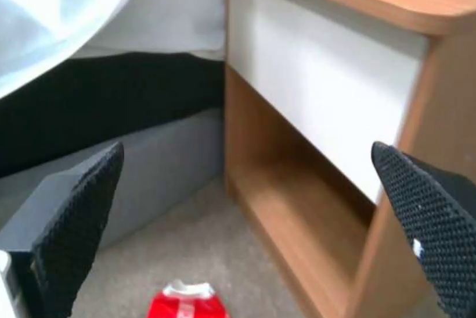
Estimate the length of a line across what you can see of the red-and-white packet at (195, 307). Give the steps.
Actual size ≈ 13.9 cm
Endpoints: (150, 307), (225, 307)
Apparent size = 225 - 150 = 75 px
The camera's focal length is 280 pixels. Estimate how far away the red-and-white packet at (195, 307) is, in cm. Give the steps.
Distance from the camera = focal length × actual size / apparent size = 280 × 13.9 / 75 = 51.9 cm
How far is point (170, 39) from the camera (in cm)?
51.4
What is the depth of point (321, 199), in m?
0.66
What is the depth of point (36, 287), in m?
0.07
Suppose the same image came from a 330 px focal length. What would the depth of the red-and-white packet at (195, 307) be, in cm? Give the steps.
Distance from the camera = focal length × actual size / apparent size = 330 × 13.9 / 75 = 61.2 cm
